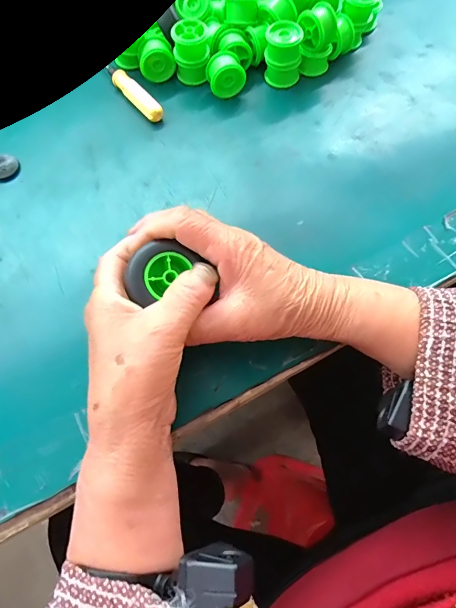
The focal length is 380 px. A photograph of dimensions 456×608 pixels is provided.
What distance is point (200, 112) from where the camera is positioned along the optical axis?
372mm

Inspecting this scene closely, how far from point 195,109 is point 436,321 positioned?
294mm

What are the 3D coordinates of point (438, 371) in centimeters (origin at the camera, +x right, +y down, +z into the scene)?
(11.9, 3.8, 21.7)

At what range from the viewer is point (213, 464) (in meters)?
0.763

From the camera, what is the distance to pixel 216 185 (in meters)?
0.333

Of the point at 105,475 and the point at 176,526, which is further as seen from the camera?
the point at 176,526

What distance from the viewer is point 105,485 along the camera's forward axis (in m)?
0.191

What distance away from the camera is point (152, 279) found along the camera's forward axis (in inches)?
8.78

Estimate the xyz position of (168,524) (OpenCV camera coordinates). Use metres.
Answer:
(-0.032, 0.119, 0.207)

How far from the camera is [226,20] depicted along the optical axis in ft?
1.210

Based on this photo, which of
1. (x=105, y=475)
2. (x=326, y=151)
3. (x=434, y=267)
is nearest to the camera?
(x=105, y=475)

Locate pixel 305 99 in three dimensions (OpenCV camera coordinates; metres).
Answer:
(0.076, -0.198, 0.373)

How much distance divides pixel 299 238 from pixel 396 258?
3.00 inches

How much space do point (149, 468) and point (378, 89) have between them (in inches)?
15.22

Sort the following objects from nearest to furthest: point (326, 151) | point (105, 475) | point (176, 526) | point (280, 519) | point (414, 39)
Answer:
point (105, 475), point (176, 526), point (326, 151), point (414, 39), point (280, 519)

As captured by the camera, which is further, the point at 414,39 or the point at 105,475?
the point at 414,39

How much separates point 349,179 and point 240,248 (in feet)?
0.532

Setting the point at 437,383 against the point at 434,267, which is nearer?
the point at 437,383

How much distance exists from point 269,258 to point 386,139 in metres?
0.209

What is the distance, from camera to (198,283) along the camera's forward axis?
0.706 ft

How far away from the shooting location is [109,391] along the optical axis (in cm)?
19.3

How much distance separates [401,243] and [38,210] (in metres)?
0.298

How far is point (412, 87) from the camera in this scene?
0.373m
